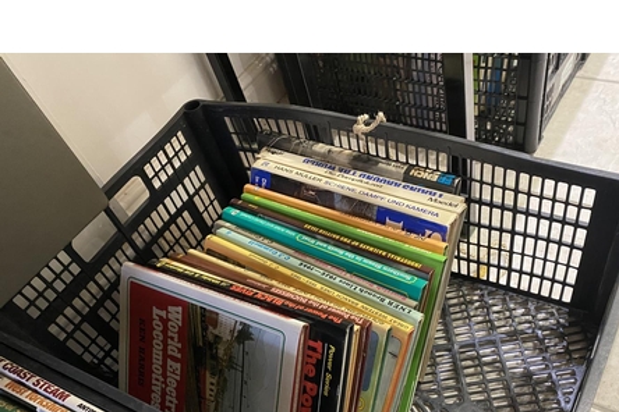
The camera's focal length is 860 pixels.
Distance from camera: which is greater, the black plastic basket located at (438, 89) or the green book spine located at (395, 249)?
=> the black plastic basket
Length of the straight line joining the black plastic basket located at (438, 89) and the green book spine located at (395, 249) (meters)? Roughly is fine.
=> 0.47 m
